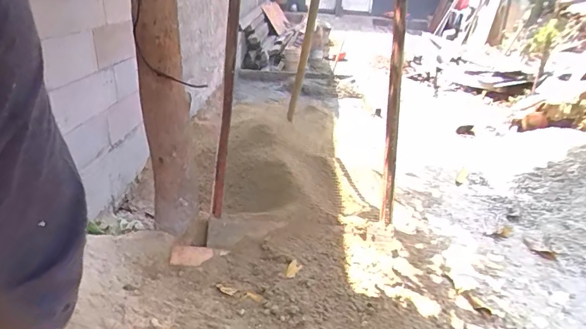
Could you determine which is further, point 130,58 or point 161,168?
point 130,58

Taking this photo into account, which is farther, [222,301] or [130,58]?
[130,58]

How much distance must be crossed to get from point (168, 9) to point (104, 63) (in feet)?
2.63

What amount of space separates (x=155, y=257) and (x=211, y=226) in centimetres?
27.4

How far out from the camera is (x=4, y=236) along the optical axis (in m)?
0.25

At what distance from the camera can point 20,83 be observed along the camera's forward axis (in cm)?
22.3

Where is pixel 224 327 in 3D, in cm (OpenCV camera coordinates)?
(-25.9, 61.5, 154.0)

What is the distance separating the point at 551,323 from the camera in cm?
186.1

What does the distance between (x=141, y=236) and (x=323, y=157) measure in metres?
1.15

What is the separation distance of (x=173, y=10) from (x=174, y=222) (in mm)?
897

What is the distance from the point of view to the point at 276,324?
1584 mm

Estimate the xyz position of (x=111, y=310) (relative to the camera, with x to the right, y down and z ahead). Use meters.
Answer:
(-0.640, 0.517, 1.441)

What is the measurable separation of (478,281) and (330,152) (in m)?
1.13

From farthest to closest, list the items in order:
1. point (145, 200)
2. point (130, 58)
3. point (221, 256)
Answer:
point (145, 200)
point (130, 58)
point (221, 256)

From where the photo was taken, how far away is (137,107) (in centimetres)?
224.9

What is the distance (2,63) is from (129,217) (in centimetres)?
224.6

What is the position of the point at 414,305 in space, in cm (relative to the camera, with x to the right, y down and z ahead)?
(52.6, 61.4, 177.2)

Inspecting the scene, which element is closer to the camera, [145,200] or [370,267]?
[370,267]

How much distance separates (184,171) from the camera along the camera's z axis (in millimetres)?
1765

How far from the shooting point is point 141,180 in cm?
247.9

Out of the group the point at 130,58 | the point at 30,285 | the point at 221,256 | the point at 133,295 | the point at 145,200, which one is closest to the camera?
the point at 30,285

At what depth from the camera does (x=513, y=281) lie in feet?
6.94

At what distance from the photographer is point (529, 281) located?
7.006 feet
